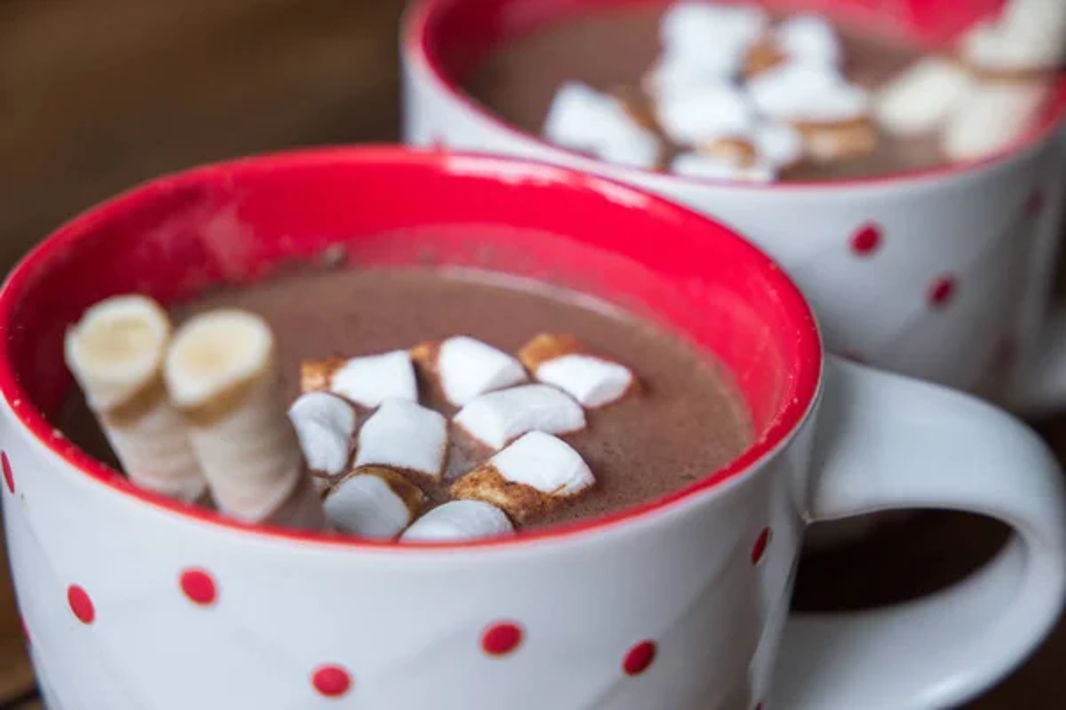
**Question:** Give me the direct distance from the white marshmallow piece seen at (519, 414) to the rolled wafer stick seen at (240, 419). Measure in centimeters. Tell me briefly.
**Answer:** Roughly 7.0 cm in a straight line.

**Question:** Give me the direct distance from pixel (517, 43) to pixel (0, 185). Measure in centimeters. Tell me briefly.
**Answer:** Roughly 10.8 cm in a straight line.

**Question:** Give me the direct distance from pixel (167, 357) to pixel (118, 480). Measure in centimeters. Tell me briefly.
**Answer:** Roughly 2.5 cm in a straight line.

